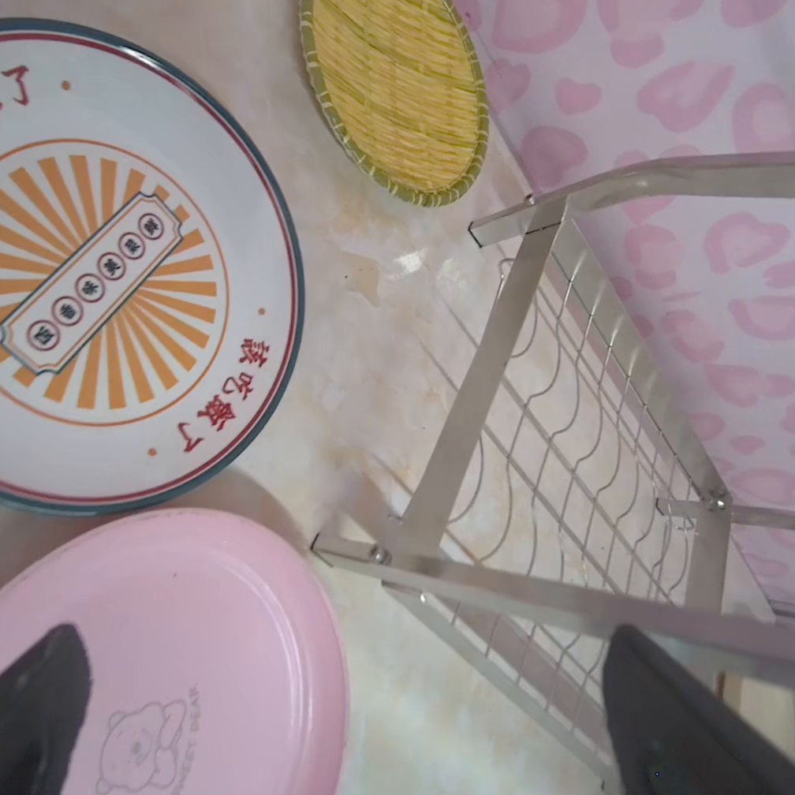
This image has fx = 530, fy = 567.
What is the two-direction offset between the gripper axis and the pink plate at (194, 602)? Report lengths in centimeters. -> 6.9 centimeters left, then 13.1 centimeters down
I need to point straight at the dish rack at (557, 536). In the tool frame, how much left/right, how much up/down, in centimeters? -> 19.2 centimeters right, then 24.8 centimeters down
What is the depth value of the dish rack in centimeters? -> 45.6 centimeters
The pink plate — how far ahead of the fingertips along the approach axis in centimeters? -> 12.2 centimeters
